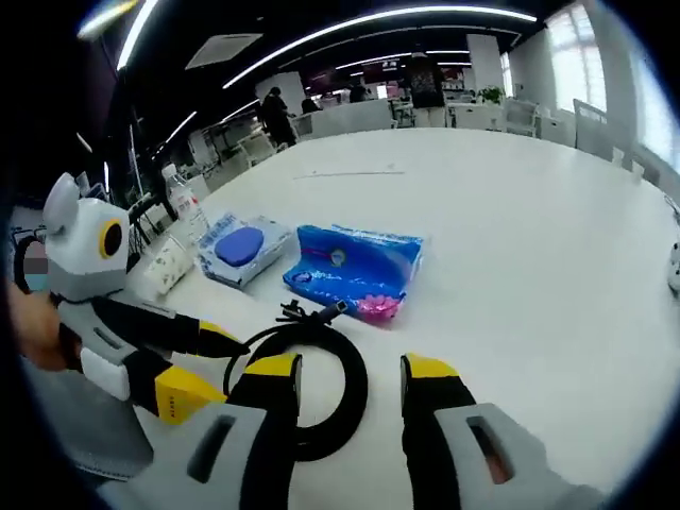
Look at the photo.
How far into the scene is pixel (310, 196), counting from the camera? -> From the viewpoint of this photo, pixel (310, 196) is 16.6 inches away.
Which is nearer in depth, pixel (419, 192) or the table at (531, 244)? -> Of pixel (419, 192) and the table at (531, 244), the camera is closer to the table at (531, 244).
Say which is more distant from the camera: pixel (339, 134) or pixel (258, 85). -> In terms of distance to the camera, between pixel (339, 134) and pixel (258, 85) the larger belongs to pixel (258, 85).
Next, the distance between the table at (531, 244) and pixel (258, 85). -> From the table at (531, 244) to pixel (258, 85) it is 240.3 inches.
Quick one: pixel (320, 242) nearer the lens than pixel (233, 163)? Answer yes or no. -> yes
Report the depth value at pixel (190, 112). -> The camera's distance to pixel (190, 112) comes out to 132.1 inches.
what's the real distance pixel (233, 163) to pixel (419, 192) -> Pixel (419, 192) lies at a distance from pixel (233, 163) of about 200.0 inches.
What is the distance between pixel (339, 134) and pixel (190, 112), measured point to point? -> The segment joining pixel (339, 134) and pixel (190, 112) has a length of 202.2 inches.
